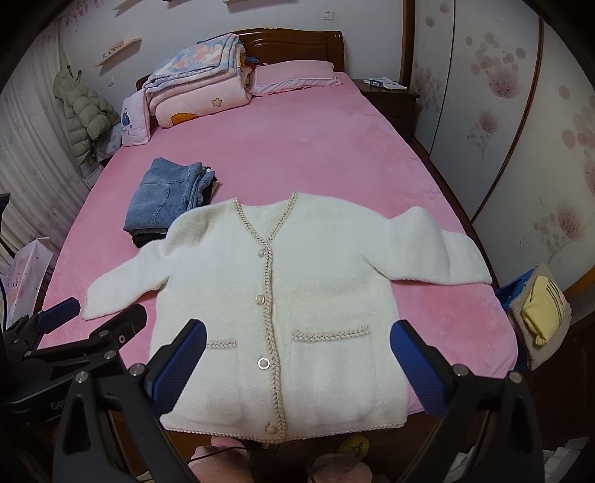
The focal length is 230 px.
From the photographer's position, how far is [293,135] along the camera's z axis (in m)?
0.831

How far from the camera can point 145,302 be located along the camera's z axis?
0.480m

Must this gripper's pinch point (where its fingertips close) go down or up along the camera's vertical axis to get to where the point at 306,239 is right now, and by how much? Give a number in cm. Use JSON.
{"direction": "up", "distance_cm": 7.3}

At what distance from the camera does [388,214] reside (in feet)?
1.810

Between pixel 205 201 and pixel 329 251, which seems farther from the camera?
pixel 205 201

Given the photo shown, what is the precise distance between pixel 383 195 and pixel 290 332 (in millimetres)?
445

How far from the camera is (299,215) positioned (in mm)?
570

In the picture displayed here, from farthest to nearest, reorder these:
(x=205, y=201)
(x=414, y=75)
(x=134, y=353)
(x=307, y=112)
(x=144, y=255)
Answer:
(x=414, y=75) → (x=307, y=112) → (x=205, y=201) → (x=144, y=255) → (x=134, y=353)

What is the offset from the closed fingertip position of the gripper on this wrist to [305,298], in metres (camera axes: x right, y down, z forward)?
(0.014, 0.048, 0.308)

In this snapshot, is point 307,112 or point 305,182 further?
point 307,112

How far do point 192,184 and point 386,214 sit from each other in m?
0.561

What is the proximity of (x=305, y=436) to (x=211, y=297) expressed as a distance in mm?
339

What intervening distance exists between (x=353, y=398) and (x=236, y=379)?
0.693 feet

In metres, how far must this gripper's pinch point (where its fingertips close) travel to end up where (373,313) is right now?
0.321

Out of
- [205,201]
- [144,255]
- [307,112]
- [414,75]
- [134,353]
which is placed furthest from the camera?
[414,75]

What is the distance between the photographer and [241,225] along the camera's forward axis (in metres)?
0.570

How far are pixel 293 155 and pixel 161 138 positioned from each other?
92.9 cm

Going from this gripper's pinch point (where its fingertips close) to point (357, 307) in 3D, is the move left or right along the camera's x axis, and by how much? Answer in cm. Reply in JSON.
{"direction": "right", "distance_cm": 11.3}

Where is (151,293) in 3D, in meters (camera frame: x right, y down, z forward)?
(-0.375, 0.099, 0.493)

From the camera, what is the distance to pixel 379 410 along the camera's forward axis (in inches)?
12.33

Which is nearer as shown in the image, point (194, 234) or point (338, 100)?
point (194, 234)

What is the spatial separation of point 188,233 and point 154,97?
1159 mm

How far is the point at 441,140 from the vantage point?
1243 mm

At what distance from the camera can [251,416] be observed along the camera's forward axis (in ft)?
1.068

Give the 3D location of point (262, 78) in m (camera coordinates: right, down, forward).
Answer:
(-0.241, -1.204, 1.202)

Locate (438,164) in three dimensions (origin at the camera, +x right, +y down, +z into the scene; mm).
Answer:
(1057, -681, 1378)

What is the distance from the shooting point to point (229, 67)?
0.903m
